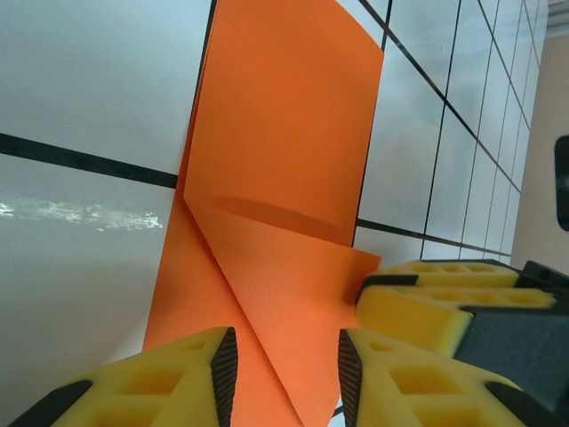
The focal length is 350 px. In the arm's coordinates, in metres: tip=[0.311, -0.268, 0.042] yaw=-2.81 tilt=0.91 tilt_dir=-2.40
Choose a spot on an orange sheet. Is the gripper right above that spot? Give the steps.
Orange sheet: at (260, 260)
Spot straight below the gripper: (212, 311)
Error right in the image ≈ 0.018 m
Error up in the image ≈ 0.014 m
Image right, in the arm's axes = (cos(yaw), sin(yaw)) = (cos(-2.81), sin(-2.81)) = (-0.946, -0.326)
Image up, in the arm's axes = (-sin(yaw), cos(yaw)) = (0.326, -0.946)
Move = error right · image right + error up · image up = 0.018 · (-0.946, -0.326) + 0.014 · (0.326, -0.946) = (-0.012, -0.019) m
New position = tip + move = (0.311, -0.268) + (-0.012, -0.019) = (0.299, -0.287) m
Distance to move = √((-0.012)² + (-0.019)²) = 0.022 m
Lined up (within 0.02 m)? 0.022 ≥ 0.02, so no
